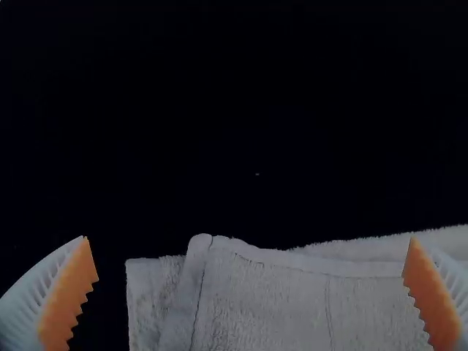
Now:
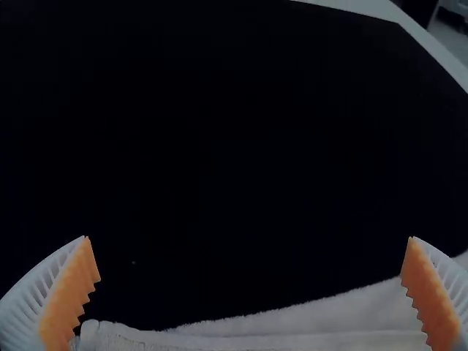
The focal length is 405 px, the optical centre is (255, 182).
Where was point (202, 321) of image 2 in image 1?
[329, 242]
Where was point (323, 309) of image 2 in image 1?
[453, 238]
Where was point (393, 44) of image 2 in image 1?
out of view
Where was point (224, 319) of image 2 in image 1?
[354, 240]
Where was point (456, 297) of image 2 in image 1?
on the gripper
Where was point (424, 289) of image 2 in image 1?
on the gripper
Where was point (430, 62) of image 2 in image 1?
out of view
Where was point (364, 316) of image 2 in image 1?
out of view
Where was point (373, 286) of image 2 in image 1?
out of view
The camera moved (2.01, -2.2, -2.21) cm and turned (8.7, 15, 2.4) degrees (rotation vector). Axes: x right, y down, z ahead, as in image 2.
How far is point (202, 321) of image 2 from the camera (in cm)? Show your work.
In image 1: (329, 242)
Lens distortion: too large to triangulate
Depth by eye ≈ 25.4 cm
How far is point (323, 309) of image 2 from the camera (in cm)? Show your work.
In image 1: (453, 238)
Lens distortion: too large to triangulate
Depth by eye ≈ 28.3 cm
